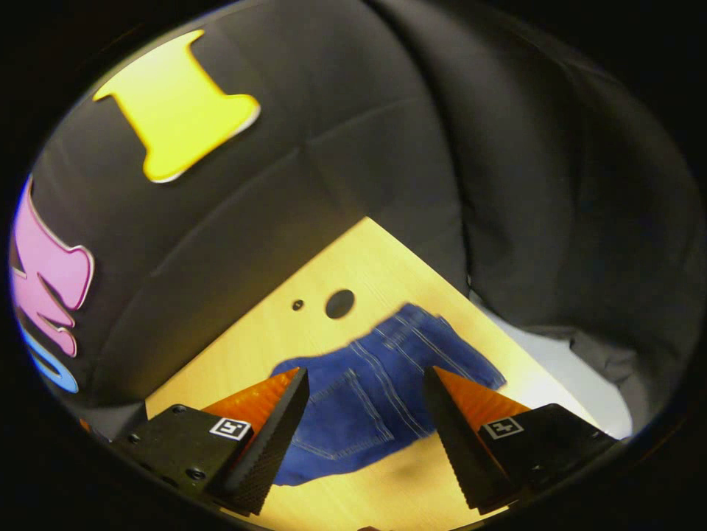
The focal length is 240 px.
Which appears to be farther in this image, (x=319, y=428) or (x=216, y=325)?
(x=216, y=325)

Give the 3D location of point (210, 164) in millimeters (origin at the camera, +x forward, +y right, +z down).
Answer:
(232, -180, -146)

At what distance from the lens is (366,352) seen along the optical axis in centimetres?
23.6

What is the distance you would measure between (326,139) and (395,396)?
1.219 feet

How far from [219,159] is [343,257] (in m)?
0.28

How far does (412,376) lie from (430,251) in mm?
458

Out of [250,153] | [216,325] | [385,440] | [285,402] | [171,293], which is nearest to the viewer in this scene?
[285,402]

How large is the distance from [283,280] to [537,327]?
0.87 meters

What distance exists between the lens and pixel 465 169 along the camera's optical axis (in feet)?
1.37

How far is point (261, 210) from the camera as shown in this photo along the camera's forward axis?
0.32 meters

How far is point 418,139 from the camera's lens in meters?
0.36

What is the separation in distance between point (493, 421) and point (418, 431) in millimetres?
158

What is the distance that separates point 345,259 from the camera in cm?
41.6

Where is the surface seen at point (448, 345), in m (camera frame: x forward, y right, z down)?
(0.201, 0.091, 0.087)

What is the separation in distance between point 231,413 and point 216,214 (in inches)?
11.61

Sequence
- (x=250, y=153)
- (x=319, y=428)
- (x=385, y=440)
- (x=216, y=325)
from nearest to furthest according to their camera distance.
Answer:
1. (x=385, y=440)
2. (x=319, y=428)
3. (x=250, y=153)
4. (x=216, y=325)

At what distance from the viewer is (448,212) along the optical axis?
52.3cm

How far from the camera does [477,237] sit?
55.4cm

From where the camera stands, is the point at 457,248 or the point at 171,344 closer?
the point at 171,344

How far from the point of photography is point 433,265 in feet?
2.12

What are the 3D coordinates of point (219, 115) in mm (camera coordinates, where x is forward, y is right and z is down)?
(189, -160, -202)

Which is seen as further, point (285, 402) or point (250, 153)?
point (250, 153)

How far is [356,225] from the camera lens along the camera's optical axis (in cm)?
45.7
